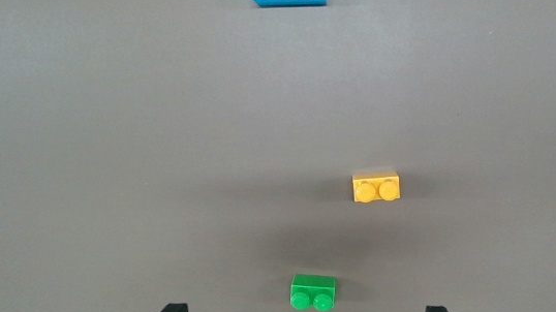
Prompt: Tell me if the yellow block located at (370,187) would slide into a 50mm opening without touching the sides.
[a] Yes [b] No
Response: a

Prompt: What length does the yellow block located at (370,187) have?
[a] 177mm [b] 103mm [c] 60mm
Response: c

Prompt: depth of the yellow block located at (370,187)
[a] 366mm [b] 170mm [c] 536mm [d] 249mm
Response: c

